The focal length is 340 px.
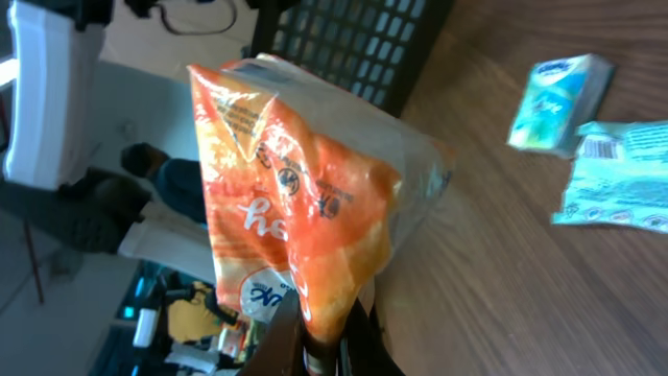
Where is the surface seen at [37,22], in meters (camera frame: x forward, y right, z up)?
(0.299, -0.261, 0.146)

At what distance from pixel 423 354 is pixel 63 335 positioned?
3.689 metres

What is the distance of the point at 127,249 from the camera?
0.403 meters

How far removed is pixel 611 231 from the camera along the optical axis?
22.6cm

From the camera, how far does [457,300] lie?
349 mm

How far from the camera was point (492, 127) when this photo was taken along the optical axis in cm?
36.7

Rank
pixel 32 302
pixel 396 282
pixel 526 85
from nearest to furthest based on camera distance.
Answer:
pixel 526 85
pixel 396 282
pixel 32 302

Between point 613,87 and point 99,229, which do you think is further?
point 99,229

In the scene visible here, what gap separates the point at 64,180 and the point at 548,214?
475 mm

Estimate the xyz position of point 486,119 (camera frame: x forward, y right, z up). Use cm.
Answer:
(37.8, 17.5, 7.5)

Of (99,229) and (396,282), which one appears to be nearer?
(99,229)

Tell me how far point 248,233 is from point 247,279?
0.053ft

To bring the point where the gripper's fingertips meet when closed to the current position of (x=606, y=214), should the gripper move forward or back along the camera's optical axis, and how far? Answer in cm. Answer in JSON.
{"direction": "forward", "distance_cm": 10.9}

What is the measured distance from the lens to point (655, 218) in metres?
0.176

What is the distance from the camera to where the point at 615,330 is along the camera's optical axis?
21.0 centimetres

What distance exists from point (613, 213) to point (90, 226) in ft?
1.557

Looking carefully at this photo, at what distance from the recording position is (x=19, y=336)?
8.919ft

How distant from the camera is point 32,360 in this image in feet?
9.129

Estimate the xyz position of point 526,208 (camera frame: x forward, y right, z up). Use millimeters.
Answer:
(296, 172, -19)

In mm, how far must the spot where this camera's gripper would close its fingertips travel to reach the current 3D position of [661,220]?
188

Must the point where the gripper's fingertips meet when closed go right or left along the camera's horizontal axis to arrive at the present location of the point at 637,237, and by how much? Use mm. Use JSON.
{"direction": "right", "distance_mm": 193}

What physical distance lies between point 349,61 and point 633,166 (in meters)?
0.396

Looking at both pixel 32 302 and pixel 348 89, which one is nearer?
pixel 348 89

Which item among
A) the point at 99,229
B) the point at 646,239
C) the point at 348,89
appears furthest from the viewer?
the point at 348,89

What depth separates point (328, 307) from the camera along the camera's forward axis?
75 millimetres

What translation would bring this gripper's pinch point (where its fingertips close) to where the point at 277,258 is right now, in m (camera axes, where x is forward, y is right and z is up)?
(0.001, -0.015, 0.014)

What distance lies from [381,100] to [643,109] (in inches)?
14.84
